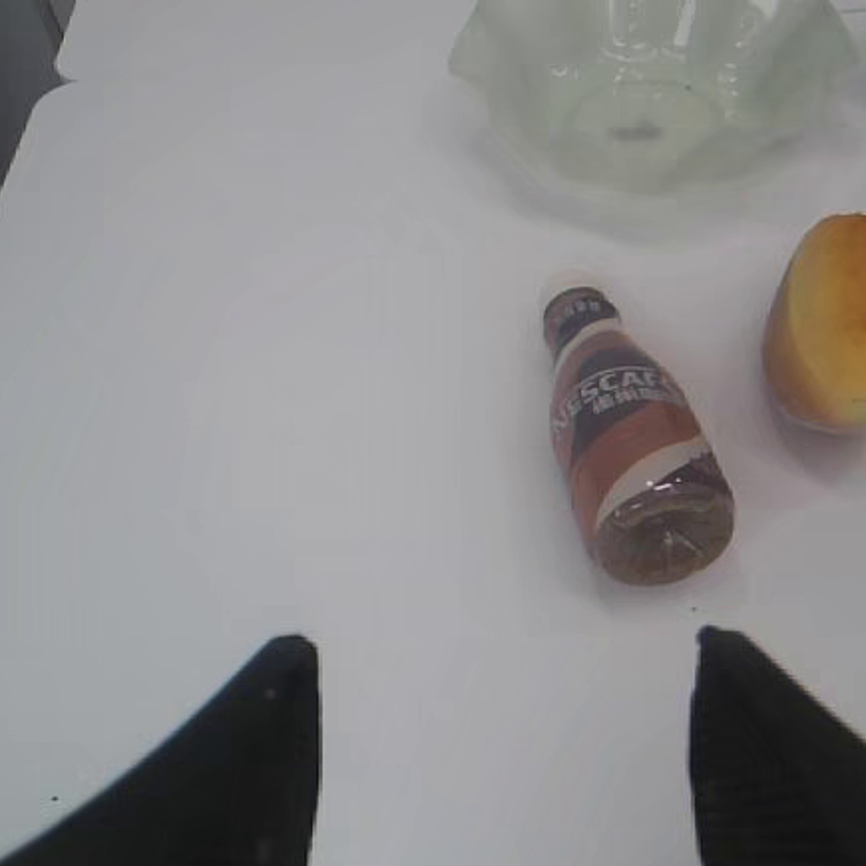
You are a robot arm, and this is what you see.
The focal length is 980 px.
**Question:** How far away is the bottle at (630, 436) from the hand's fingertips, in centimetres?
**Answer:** 25.4 cm

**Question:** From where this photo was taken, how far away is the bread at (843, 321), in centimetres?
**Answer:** 39.5 cm

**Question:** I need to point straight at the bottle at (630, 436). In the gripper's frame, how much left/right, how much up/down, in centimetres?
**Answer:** Right: 5.0 cm, then down: 5.6 cm

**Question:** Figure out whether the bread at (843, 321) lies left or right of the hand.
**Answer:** Right

